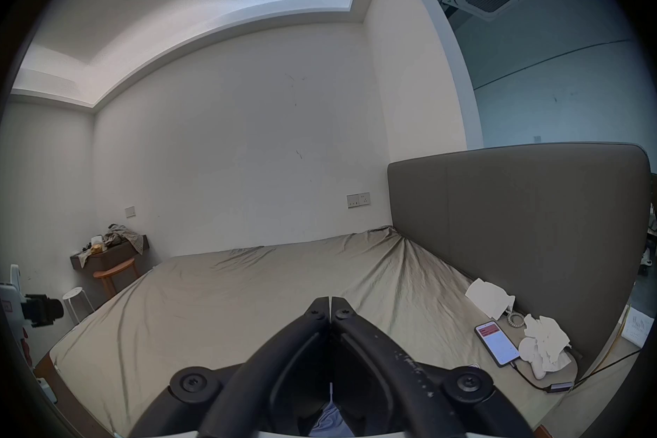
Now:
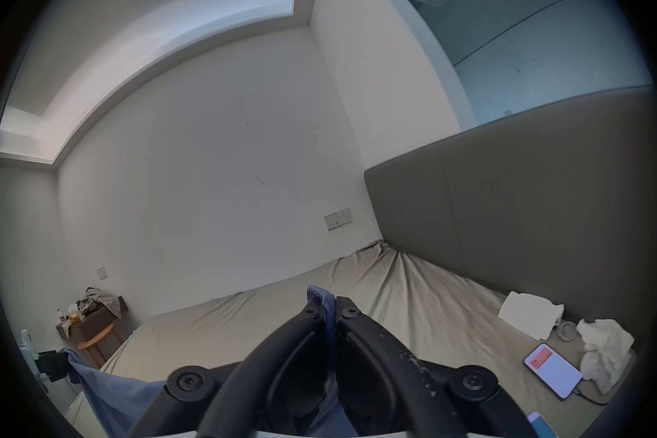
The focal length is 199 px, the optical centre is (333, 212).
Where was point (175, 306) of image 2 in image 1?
[198, 250]
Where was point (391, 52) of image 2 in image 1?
[427, 73]
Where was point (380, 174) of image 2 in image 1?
[399, 170]
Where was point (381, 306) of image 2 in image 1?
[377, 273]
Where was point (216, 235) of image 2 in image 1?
[251, 194]
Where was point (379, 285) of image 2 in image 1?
[380, 258]
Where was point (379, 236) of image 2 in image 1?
[390, 222]
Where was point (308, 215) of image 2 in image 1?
[333, 191]
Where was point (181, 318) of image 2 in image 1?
[203, 261]
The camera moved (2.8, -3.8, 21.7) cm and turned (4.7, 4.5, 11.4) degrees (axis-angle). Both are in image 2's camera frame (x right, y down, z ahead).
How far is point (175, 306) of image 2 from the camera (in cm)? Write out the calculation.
In image 1: (198, 250)
Lens distortion: too large to triangulate
Estimated depth ≈ 107.9 cm
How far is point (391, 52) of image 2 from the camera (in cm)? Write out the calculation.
In image 1: (427, 73)
Lens distortion: too large to triangulate
Estimated depth ≈ 61.1 cm
